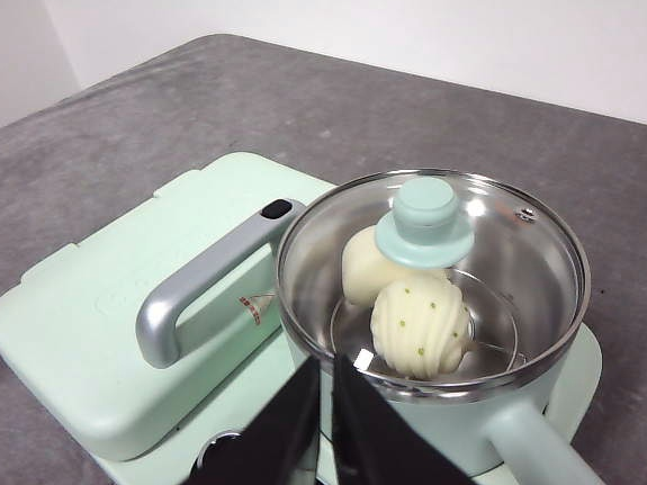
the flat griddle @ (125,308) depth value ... 13.2 in.
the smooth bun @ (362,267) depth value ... 11.7 in.
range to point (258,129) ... 27.1 in.
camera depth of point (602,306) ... 16.2 in.
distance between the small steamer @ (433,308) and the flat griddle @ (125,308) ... 7.9 in.
